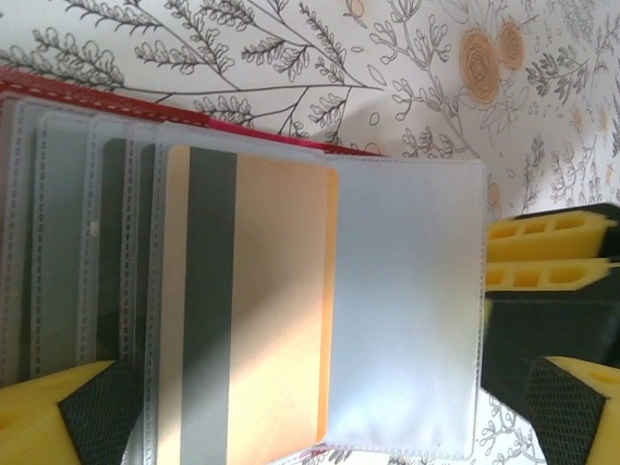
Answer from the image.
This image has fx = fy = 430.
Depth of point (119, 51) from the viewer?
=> 10.5 cm
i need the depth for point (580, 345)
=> 11.9 cm
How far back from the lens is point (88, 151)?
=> 9.0 cm
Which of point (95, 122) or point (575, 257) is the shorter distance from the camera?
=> point (95, 122)
